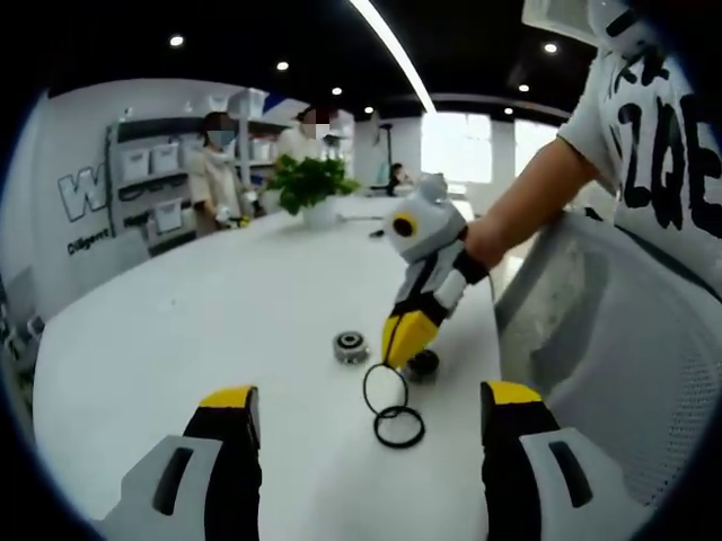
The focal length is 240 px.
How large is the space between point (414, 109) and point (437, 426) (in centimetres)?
578.3

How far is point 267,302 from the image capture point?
39.3cm

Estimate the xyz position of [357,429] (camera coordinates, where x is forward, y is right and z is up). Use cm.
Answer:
(18.1, -0.9, -13.5)

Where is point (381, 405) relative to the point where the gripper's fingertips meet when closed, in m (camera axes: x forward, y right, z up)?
(0.092, 0.011, -0.065)

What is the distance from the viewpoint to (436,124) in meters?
4.342

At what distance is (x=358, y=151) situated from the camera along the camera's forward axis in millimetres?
4579

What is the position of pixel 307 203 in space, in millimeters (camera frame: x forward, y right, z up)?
(842, -222, 274)

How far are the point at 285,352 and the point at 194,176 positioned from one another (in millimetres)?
1330

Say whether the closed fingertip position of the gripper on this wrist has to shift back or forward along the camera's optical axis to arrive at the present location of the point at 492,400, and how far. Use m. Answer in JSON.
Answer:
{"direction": "back", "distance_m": 0.032}

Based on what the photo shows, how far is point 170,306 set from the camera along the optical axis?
375 millimetres

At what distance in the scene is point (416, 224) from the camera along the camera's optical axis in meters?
0.231

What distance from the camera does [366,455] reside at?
15.7cm

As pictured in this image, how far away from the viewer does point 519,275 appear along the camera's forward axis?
33.1 centimetres

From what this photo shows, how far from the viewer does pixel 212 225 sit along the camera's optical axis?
1133 millimetres

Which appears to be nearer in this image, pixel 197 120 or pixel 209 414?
pixel 209 414

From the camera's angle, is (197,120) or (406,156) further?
(406,156)

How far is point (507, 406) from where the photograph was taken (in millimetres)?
77

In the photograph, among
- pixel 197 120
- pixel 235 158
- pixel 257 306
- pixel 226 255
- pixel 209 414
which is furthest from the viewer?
pixel 235 158

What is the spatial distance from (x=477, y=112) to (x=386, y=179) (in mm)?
3868

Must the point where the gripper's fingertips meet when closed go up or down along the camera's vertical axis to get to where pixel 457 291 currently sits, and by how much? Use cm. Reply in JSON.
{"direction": "up", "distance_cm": 4.6}

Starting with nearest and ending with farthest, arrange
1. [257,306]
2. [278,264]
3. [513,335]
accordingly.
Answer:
[513,335] → [257,306] → [278,264]

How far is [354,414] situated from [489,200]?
5376 mm

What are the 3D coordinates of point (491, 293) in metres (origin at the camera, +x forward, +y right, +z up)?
(0.400, 0.228, -0.030)

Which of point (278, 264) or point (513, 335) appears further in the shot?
point (278, 264)

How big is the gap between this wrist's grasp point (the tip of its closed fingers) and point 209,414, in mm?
81

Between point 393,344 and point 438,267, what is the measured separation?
85mm

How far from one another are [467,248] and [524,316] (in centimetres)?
16.6
